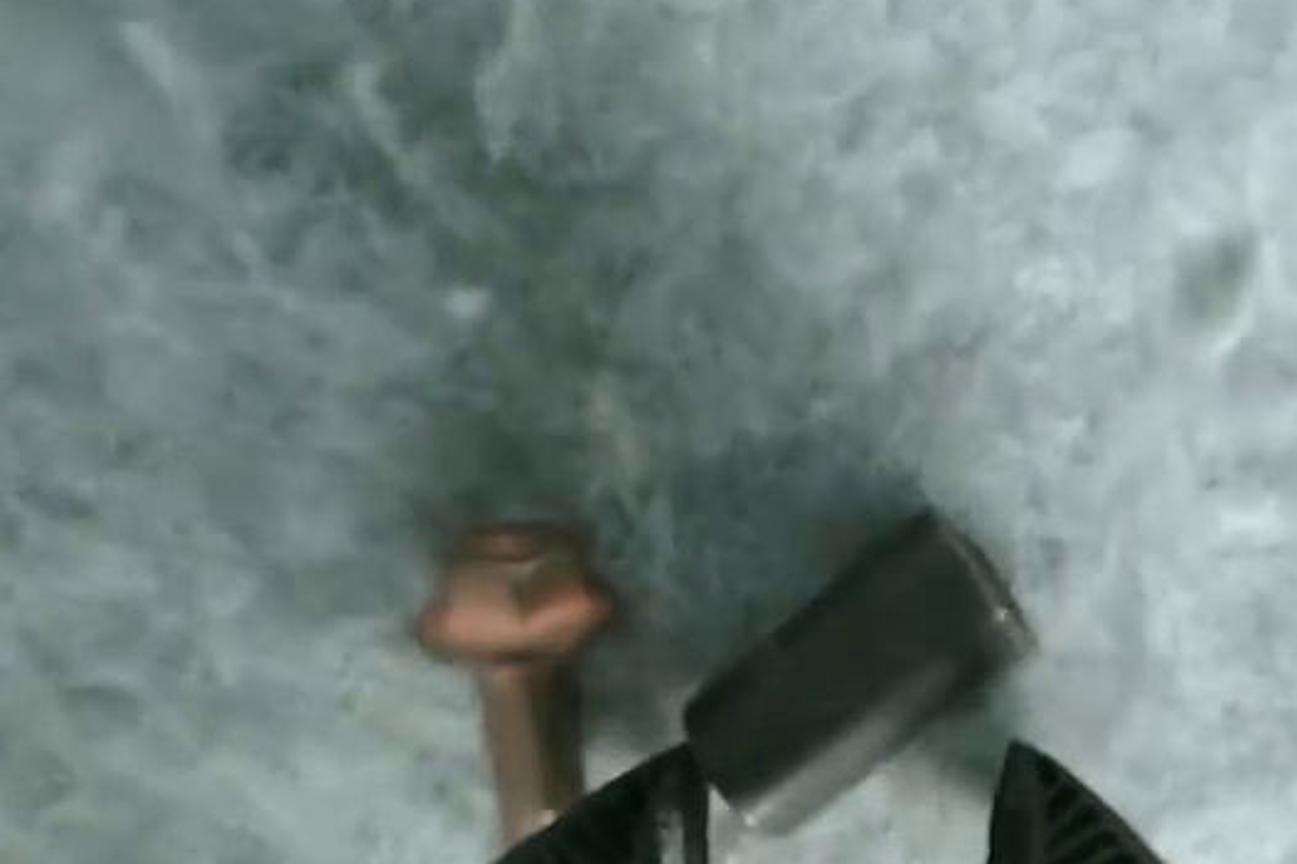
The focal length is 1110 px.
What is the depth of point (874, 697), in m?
0.112
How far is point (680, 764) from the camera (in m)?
0.118
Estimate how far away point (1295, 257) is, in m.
0.108
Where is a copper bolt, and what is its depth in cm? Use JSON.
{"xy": [518, 646], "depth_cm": 12.0}
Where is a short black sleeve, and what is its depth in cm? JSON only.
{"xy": [852, 665], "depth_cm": 11.2}
